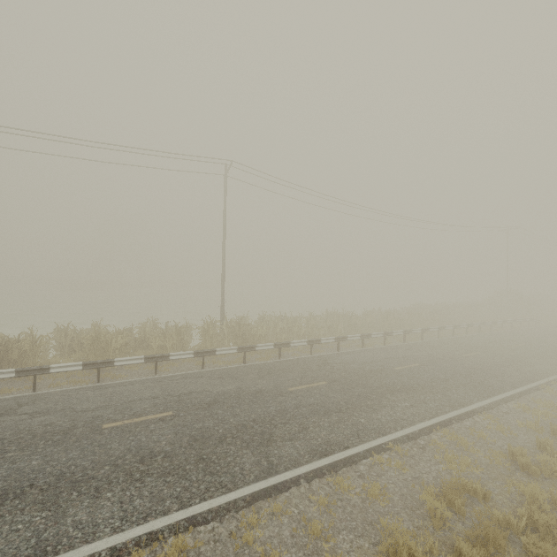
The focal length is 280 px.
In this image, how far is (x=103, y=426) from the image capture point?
25.1ft

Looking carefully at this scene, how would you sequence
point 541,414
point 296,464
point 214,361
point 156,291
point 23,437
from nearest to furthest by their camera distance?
point 296,464
point 23,437
point 541,414
point 214,361
point 156,291

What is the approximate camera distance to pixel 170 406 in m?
8.93

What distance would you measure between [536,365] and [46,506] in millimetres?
20479

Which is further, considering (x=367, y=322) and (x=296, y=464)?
(x=367, y=322)

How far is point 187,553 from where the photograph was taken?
183 inches

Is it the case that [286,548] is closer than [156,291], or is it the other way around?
[286,548]

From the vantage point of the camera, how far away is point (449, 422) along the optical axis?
29.5ft

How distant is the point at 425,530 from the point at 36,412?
10.3 m

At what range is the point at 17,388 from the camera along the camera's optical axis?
1043 centimetres

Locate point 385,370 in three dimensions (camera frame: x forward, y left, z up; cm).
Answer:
(1304, -495, -429)

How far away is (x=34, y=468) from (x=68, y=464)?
0.64m

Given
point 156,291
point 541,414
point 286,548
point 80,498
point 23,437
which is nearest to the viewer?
point 286,548

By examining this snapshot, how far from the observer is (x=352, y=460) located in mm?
6969

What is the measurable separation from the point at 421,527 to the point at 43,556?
20.7 feet

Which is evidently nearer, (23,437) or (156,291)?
(23,437)

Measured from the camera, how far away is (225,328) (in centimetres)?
1666

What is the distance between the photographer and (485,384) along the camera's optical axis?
475 inches

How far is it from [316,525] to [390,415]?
4.96m

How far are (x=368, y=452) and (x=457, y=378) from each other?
25.1 feet
